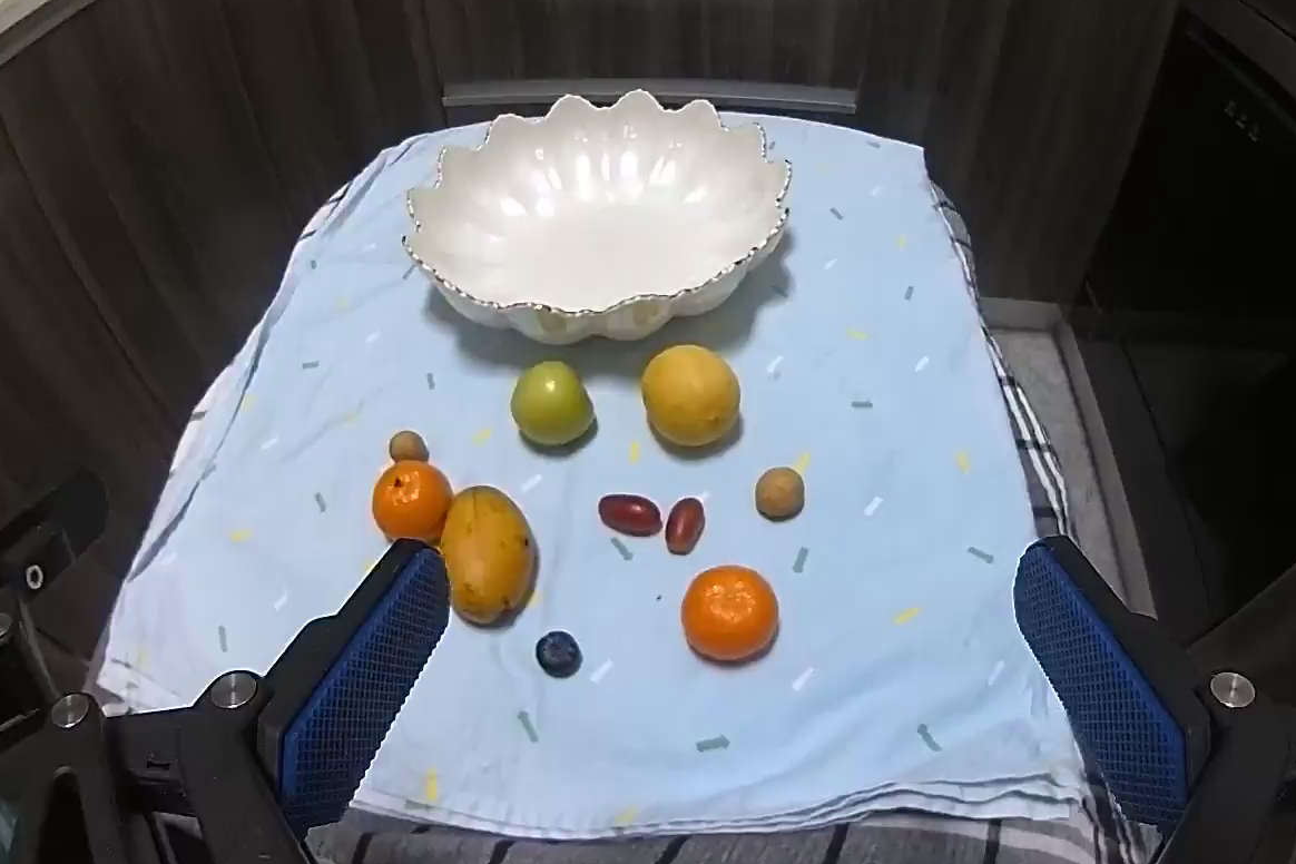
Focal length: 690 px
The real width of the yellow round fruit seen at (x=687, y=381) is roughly 2 inches.
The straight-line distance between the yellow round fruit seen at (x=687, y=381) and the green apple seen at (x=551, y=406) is 3 inches.
